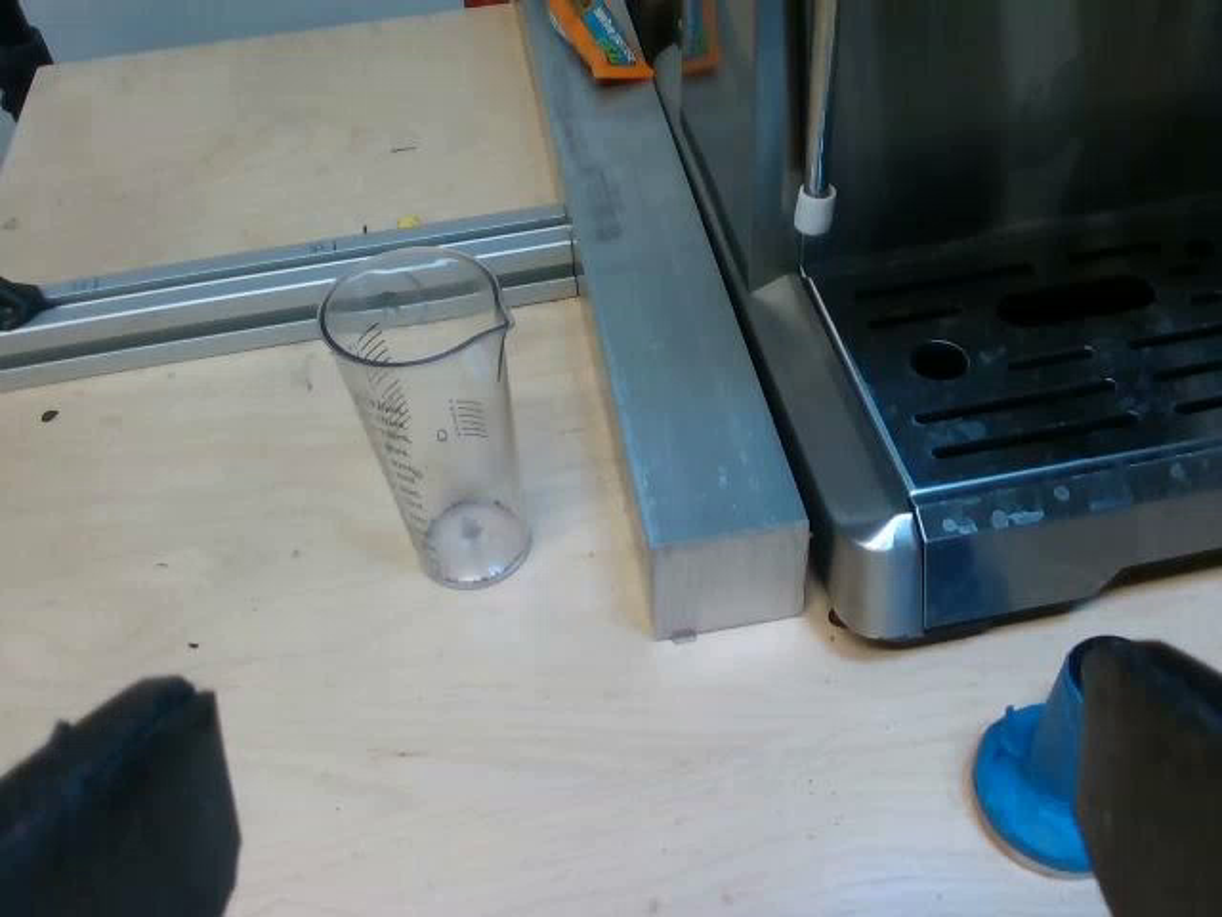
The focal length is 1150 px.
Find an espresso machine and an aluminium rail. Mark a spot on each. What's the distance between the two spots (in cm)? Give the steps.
Espresso machine: pixel (1012, 230), depth ≈ 43.0 cm
Aluminium rail: pixel (287, 289), depth ≈ 48.7 cm
Difference in the image plane ≈ 28.5 cm
Depth difference = 48.7 - 43.0 = 5.7 cm
Straight-line distance = √(difference in the image plane² + depth difference²) = √(28.5² + 5.7²) = 29.1 cm
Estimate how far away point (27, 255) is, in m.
0.560
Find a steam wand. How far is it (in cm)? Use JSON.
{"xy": [820, 136], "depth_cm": 38.3}
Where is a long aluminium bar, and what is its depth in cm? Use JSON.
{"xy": [678, 363], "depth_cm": 40.5}
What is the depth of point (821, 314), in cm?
41.0
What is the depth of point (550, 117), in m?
0.516
